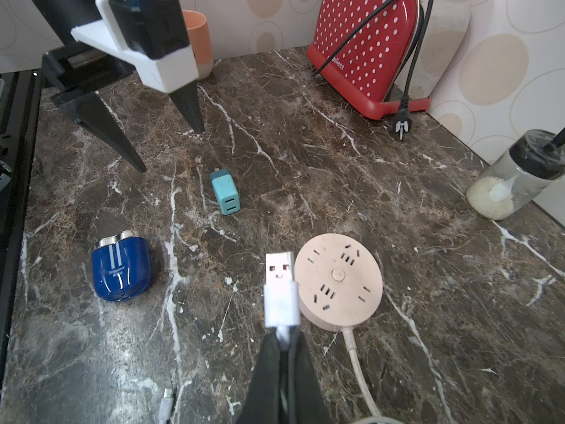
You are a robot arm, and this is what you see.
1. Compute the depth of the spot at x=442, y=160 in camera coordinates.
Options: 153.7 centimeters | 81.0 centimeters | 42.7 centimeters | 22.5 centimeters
42.7 centimeters
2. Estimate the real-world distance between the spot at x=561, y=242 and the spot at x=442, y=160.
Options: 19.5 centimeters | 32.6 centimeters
19.5 centimeters
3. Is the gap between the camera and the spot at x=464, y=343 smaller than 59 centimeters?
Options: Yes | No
Yes
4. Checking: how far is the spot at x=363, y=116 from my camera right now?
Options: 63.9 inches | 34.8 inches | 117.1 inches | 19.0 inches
19.0 inches
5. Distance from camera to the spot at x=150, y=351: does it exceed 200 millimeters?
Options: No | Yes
Yes
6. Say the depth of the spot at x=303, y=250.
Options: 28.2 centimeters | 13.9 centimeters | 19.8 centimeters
28.2 centimeters
